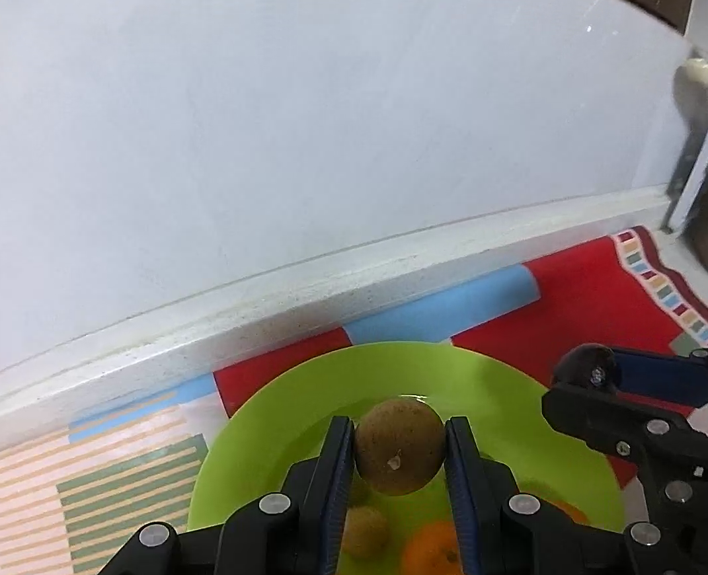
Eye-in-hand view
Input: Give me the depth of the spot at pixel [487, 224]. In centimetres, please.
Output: 28 centimetres
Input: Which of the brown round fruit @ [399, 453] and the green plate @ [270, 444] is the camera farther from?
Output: The green plate
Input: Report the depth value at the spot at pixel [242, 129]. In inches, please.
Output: 7 inches
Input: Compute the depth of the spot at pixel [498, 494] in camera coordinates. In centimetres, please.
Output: 8 centimetres
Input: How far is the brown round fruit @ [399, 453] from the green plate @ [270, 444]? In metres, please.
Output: 0.12 metres
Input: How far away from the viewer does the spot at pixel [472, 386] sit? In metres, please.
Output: 0.22 metres
